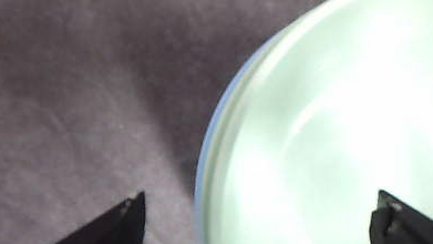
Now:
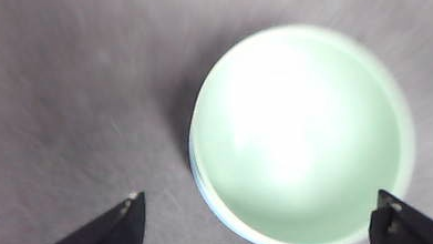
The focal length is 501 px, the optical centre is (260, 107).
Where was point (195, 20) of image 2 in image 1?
out of view
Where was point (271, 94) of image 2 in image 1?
[340, 71]
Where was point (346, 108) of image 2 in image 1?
out of view
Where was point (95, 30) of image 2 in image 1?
out of view
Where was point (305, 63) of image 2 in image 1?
[416, 23]
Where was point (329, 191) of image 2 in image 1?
out of view
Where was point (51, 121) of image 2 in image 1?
out of view
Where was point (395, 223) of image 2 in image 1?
on the gripper
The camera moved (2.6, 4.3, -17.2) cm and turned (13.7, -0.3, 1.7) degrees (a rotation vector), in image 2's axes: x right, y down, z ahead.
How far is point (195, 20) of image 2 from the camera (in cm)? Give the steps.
In image 1: out of view, so can't triangulate
Estimated depth: about 40.2 cm
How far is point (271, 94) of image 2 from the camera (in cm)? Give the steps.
In image 1: (340, 71)
Lens distortion: small
Corrected for the turn = (340, 71) rotated by (-13.7, 0.3, -1.7) degrees = (344, 189)
Disparity in y = 189 - 94 = 95 px
Pixels from centre = 189 - 107 = 82 px
Depth = (focal length * move down - pixels from centre * move ahead) / disparity = (501 * 4.3 - 82 * (-17.2)) / 95 = (2154.3 - (-1410.4)) / 95 = 3564.7 / 95 = 37.5 cm
